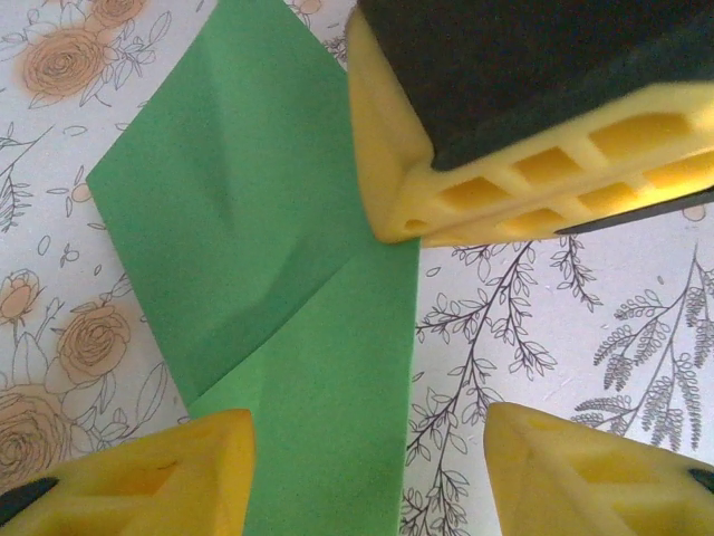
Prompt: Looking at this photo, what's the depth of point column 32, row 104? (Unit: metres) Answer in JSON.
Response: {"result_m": 0.199}

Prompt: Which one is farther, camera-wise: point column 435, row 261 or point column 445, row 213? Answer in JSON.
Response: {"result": "point column 435, row 261"}

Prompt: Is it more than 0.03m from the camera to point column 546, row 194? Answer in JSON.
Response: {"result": true}

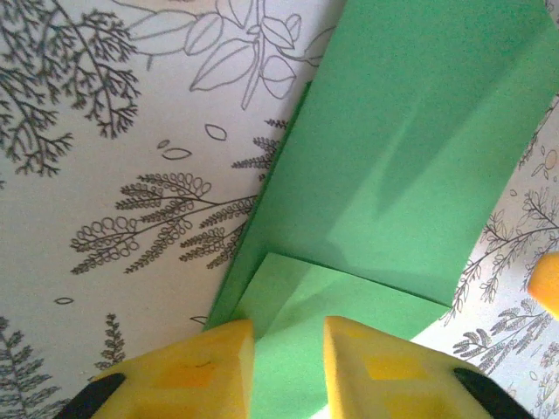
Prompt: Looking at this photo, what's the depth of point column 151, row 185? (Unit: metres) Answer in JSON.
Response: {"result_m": 0.075}

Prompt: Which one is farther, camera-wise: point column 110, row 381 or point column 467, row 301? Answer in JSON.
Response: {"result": "point column 467, row 301"}

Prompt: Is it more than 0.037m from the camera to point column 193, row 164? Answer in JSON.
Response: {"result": true}

